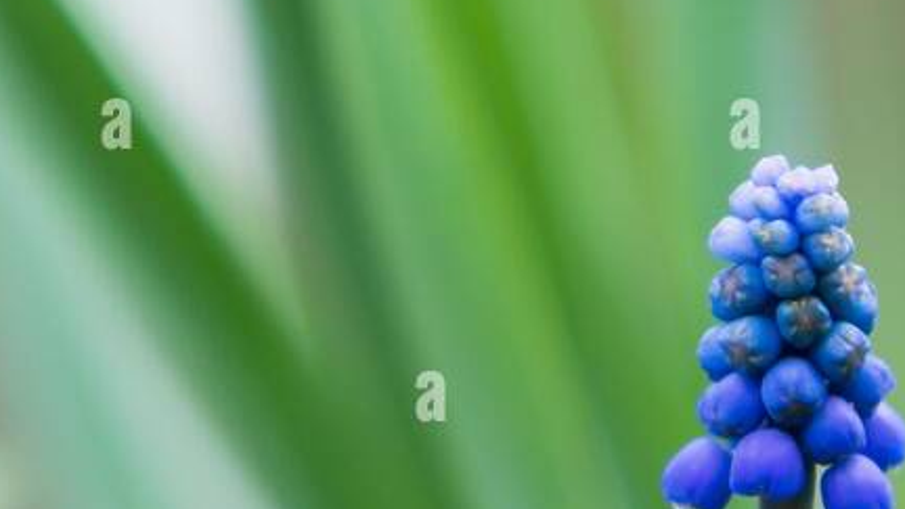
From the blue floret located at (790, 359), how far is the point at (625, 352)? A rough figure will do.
Approx. 133 mm
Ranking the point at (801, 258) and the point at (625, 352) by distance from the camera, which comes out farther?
The point at (625, 352)
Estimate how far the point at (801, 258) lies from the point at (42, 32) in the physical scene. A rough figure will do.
Approx. 96 mm
